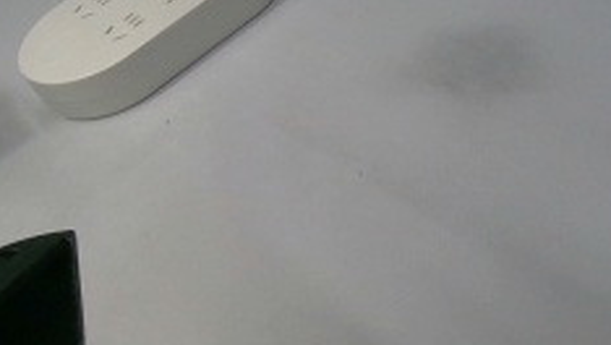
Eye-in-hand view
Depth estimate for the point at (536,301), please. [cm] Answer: About 19.8 cm from the camera.
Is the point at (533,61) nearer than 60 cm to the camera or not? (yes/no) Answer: Yes
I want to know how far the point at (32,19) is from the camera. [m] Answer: 0.443 m or so.
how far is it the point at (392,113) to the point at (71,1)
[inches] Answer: Looks like 9.2 in.
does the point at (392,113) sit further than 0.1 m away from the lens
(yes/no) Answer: Yes
